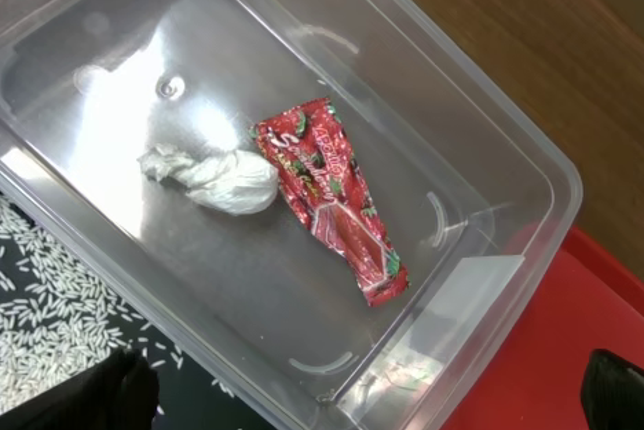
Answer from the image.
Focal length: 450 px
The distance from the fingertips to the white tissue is 17.6 cm.
